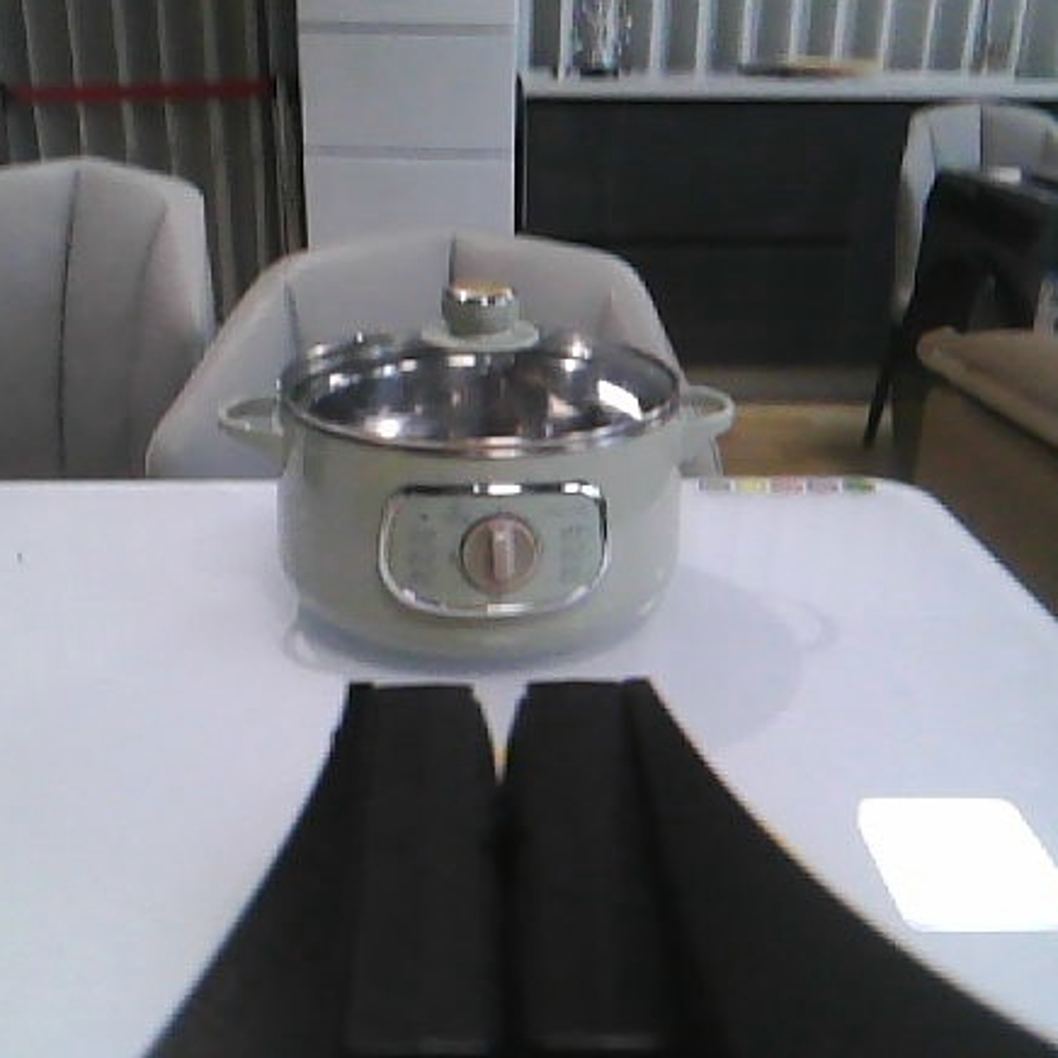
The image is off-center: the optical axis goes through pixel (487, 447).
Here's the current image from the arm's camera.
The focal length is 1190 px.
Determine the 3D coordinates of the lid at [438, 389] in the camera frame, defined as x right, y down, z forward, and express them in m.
[-0.029, -0.033, 0.689]
